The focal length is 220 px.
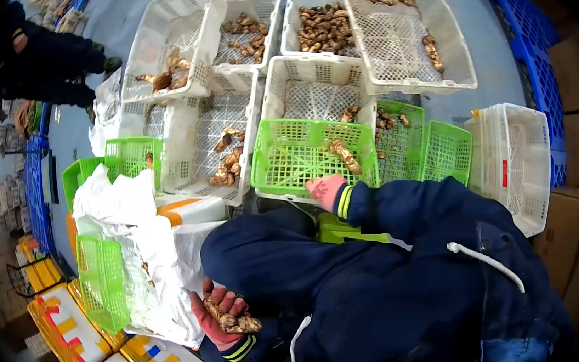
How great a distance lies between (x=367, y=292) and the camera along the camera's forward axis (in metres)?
0.248

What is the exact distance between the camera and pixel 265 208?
2.709 ft

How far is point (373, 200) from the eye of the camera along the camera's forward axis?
0.405m

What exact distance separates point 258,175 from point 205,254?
0.312 meters

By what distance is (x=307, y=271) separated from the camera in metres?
0.380

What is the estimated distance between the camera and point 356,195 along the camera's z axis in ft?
1.417

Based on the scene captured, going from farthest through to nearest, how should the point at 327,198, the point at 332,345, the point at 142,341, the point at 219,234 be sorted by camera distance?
the point at 142,341
the point at 327,198
the point at 219,234
the point at 332,345

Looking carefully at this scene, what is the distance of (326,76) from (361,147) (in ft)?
0.983

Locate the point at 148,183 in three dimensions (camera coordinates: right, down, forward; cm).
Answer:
(-34.9, 0.6, 46.1)

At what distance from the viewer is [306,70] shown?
712 millimetres

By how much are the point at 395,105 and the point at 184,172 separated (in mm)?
866

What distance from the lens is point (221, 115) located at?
0.850m

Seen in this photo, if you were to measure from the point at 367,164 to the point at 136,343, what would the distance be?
1276 mm

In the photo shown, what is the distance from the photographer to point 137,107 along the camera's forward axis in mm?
856

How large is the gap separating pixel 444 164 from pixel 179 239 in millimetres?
953

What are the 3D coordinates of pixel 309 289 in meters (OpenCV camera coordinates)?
(0.039, 0.204, 0.372)

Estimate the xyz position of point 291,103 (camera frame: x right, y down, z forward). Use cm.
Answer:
(0.9, -30.0, 80.6)

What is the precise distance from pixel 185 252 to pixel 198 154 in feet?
1.744

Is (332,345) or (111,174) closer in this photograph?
(332,345)

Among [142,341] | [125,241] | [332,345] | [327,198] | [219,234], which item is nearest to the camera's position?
[332,345]

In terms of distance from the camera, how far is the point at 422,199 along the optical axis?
335 mm

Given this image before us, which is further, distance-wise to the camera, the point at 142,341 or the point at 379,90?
the point at 142,341
